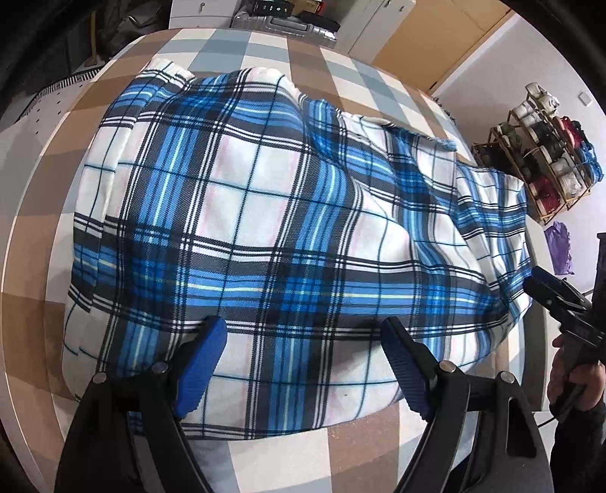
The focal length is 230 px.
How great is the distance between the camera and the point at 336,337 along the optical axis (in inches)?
4.81

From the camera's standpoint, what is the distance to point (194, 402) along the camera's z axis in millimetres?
67

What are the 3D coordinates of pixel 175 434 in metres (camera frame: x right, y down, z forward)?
(-0.031, 0.044, 0.040)

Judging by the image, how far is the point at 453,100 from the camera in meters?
1.429

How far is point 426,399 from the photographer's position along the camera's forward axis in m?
0.060

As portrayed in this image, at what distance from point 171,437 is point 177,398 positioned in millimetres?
18

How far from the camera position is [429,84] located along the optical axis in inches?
56.71

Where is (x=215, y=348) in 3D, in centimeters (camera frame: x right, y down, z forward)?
(-3.8, 4.0, 9.4)

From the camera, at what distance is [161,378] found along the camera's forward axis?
6.1cm

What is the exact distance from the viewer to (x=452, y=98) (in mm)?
1437

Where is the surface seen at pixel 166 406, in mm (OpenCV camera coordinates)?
(-39, 43, 49)

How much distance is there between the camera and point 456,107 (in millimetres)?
1429

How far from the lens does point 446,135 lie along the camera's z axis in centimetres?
38.5
